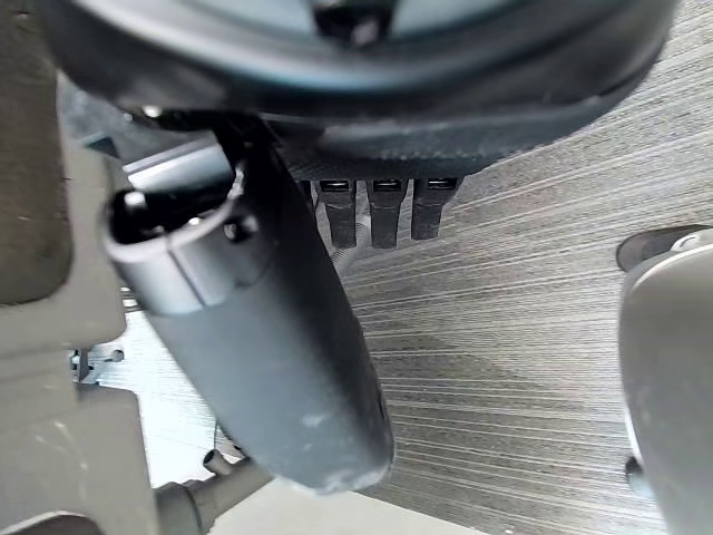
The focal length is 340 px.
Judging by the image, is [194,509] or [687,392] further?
[194,509]

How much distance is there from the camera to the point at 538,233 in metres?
0.56

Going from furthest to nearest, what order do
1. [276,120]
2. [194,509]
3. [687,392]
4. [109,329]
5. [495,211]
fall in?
[495,211]
[194,509]
[109,329]
[687,392]
[276,120]

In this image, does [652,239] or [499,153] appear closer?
[499,153]

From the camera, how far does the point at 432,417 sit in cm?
71.3

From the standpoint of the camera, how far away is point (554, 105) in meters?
0.05

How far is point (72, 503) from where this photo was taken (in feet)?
0.62

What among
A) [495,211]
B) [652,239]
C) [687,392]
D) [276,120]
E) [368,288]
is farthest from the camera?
[368,288]

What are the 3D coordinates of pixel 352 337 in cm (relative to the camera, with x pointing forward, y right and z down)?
(7.1, -0.2, 1.4)

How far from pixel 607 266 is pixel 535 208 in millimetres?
139

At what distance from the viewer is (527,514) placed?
61.7 centimetres

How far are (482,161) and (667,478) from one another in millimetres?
170

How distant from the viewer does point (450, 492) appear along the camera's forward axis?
702 mm

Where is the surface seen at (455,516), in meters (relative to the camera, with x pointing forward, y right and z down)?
(0.701, 0.195, 0.509)

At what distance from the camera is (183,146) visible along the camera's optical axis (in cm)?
4.9

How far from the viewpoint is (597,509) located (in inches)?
21.69

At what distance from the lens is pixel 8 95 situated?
0.595 ft

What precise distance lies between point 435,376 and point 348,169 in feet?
2.23

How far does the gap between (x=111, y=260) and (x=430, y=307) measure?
2.213ft

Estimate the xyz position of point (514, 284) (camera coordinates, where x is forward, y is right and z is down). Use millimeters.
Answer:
(594, 269, 22)

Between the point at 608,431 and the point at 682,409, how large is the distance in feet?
1.69

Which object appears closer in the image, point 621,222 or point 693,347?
point 693,347

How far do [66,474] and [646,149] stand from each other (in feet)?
2.30
